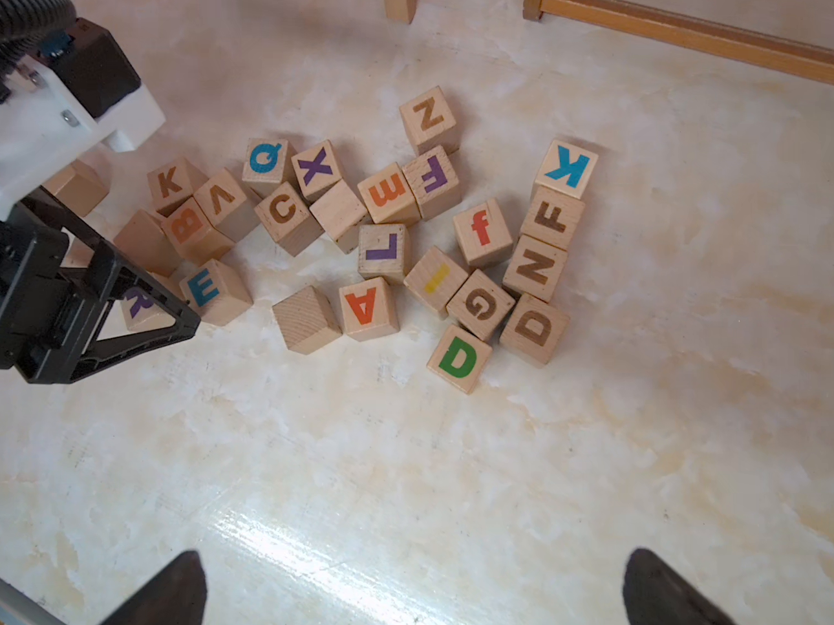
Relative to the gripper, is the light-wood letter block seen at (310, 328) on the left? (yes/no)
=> Yes.
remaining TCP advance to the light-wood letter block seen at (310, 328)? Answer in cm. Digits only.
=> 18.2
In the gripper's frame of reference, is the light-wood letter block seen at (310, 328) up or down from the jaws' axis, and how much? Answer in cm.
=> down: 3.0
